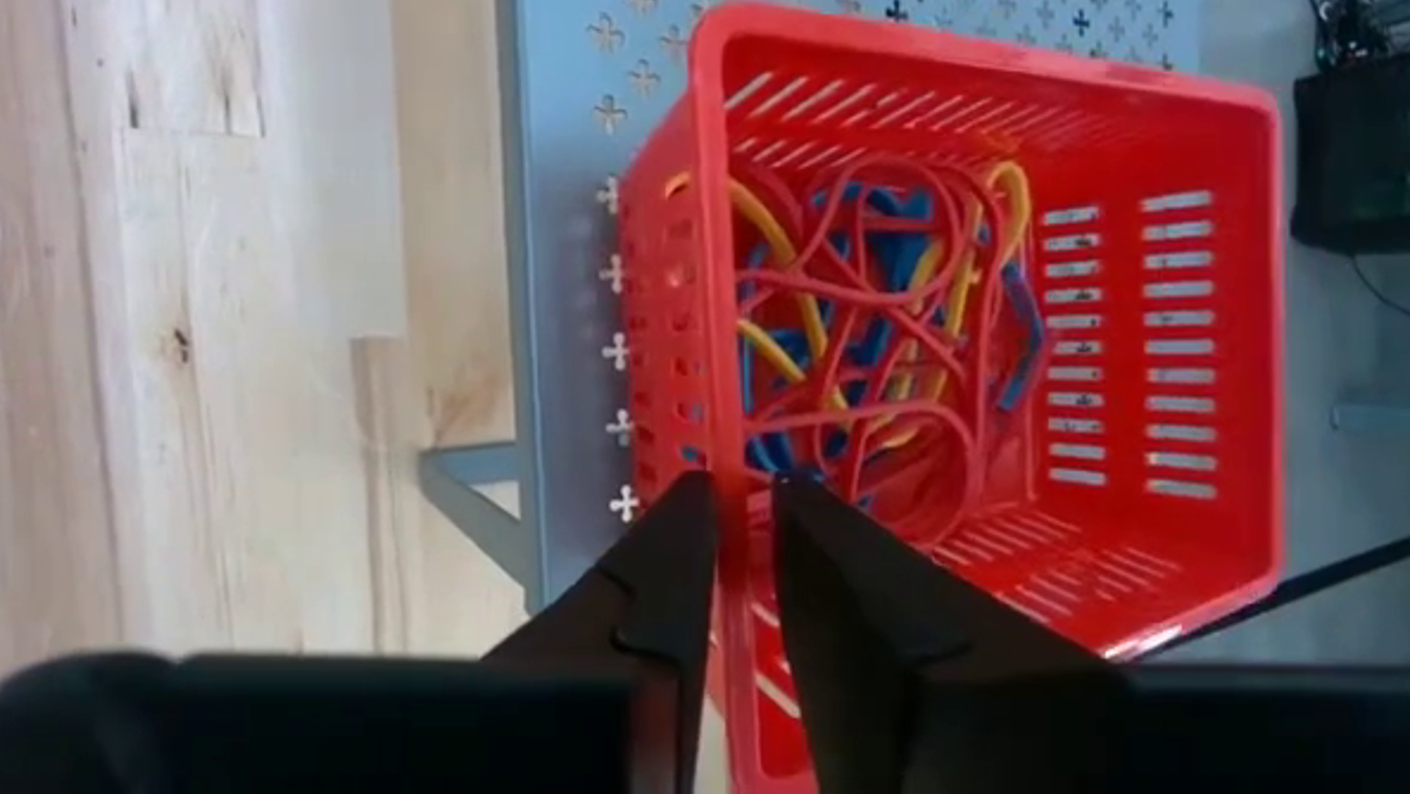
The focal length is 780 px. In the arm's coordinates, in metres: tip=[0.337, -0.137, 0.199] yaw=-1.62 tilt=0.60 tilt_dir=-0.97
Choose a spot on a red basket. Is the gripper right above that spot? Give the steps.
Red basket: at (1125, 547)
Spot straight below the gripper: (588, 456)
Offset right in the image ≈ 0.135 m
Offset up in the image ≈ -0.027 m
Image right, in the arm's axes = (cos(yaw), sin(yaw)) = (cos(-1.62), sin(-1.62)) = (-0.049, -0.999)
Image up, in the arm's axes = (-sin(yaw), cos(yaw)) = (0.999, -0.049)
Move = offset right × image right + offset up × image up = 0.135 × (-0.049, -0.999) + (-0.027) × (0.999, -0.049) = (-0.034, -0.134) m
Goal = tip + move = (0.337, -0.137) + (-0.034, -0.134) = (0.303, -0.271) m
Length of the move = √((-0.034)² + (-0.134)²) = 0.138 m
Lined up (within 0.02 m)? 0.138 ≥ 0.02, so no
